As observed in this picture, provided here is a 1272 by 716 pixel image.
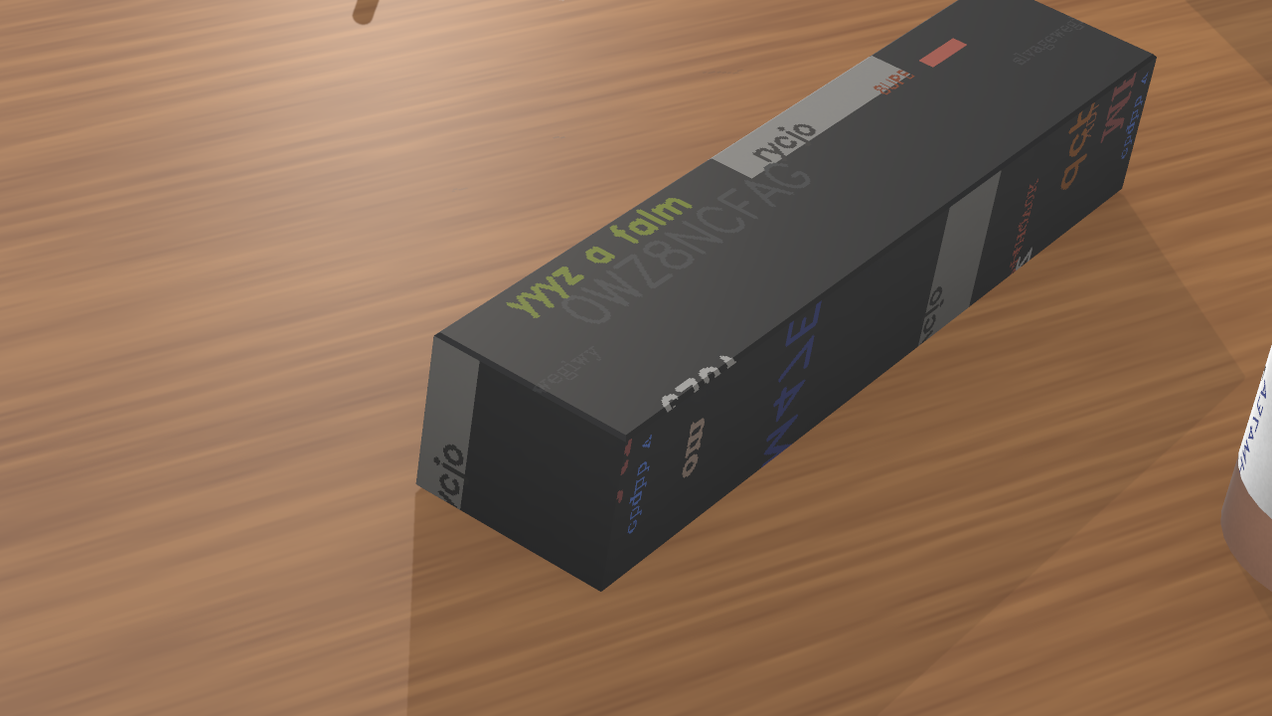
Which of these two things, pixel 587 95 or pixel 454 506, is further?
pixel 587 95

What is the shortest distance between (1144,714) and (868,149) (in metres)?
0.143

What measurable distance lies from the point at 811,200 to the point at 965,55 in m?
0.077

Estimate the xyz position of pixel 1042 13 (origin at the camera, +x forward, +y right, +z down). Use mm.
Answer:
(737, 93, -79)

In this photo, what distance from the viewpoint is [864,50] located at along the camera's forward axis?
78.8 cm

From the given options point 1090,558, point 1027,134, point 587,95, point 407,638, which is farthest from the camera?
point 587,95

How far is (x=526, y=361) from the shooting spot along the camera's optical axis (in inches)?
23.61

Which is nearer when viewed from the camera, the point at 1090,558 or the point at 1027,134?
the point at 1090,558

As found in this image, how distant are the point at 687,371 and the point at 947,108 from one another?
122 mm

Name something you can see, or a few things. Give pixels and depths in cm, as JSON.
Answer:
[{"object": "box", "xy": [774, 282], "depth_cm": 63.2}]

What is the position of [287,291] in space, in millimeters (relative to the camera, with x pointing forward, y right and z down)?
(672, -73, -14)

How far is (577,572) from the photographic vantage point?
1.992 ft

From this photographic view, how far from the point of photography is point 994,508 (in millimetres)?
645

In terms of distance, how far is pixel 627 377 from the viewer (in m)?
0.600

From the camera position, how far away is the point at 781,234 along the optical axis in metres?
0.647

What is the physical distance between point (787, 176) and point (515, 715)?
14.5 cm

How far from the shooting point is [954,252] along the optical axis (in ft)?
2.227

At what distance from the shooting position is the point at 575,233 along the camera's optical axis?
2.313 ft
